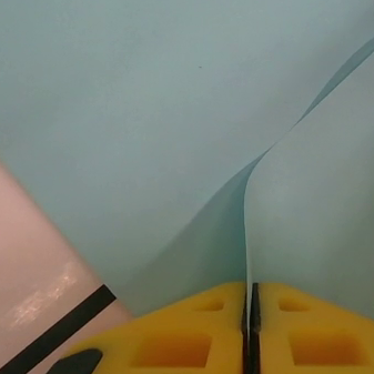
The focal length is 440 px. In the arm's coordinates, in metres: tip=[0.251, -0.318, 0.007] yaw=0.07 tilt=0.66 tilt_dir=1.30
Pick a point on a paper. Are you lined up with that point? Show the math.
Paper: pixel (114, 41)
Spot straight below the gripper: (249, 301)
Error right in the image: about -0.031 m
Error up in the image: about 0.056 m
Image right, in the arm's axes = (cos(yaw), sin(yaw)) = (cos(0.07), sin(0.07)) = (0.998, 0.070)
Image up, in the arm's axes = (-sin(yaw), cos(yaw)) = (-0.070, 0.998)
Move = error right * image right + error up * image up = -0.031 * (0.998, 0.070) + 0.056 * (-0.070, 0.998) = (-0.035, 0.054) m
New position = tip + move = (0.251, -0.318) + (-0.035, 0.054) = (0.216, -0.264) m
Length of the move = sqrt((-0.035)^2 + 0.054^2) = 0.064 m
Lined up (within 0.02 m)? 0.064 >= 0.02, so no
